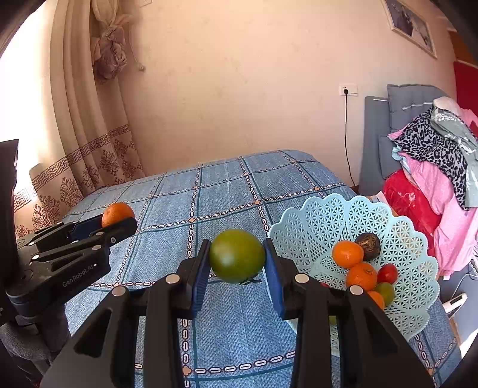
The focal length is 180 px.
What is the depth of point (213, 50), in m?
0.852
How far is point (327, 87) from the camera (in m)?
1.007
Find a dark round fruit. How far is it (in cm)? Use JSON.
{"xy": [369, 241], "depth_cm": 18.8}
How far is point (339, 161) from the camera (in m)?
1.317
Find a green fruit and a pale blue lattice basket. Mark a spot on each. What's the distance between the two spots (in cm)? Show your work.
Green fruit: at (236, 253), depth ≈ 10.1 cm
Pale blue lattice basket: at (306, 235), depth ≈ 23.0 cm
Offset in the image plane ≈ 9.5 cm
Depth offset = 23.0 − 10.1 = 12.9 cm
Straight-line distance = √(offset in the image plane² + depth offset²) = √(9.5² + 12.9²) = 16.0 cm
